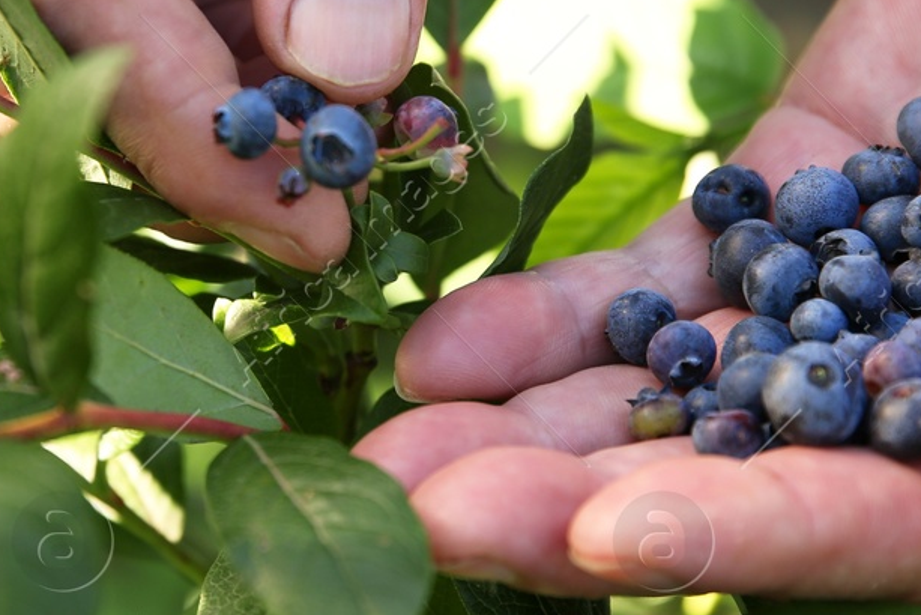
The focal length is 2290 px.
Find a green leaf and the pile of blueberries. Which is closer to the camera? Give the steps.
Green leaf: at (45, 224), depth ≈ 26.2 cm
Pile of blueberries: at (857, 293), depth ≈ 38.9 cm
Comparison: 26.2 < 38.9
Closer to the camera: green leaf
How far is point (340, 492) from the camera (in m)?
0.281
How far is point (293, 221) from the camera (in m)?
0.345
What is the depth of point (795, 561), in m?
0.310
